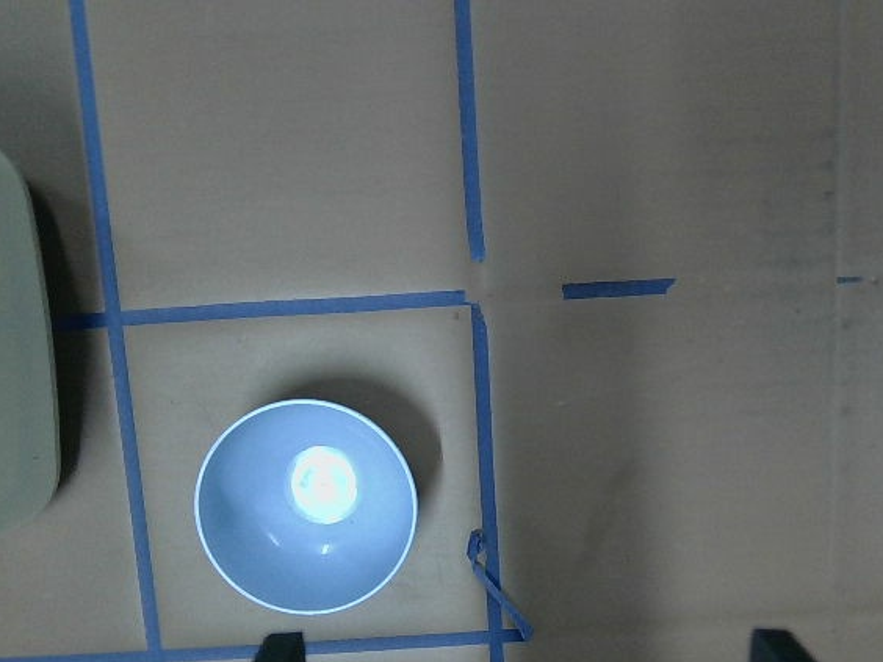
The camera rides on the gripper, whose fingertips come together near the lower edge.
Please tell me the depth of the blue bowl at (306, 489) as seen from the camera. Measure in mm. Tell me briefly.

Somewhere near 487 millimetres.

Is the target, the blue bowl at (306, 489), left or right of where the fingers are? Tell me briefly.

The blue bowl at (306, 489)? left.

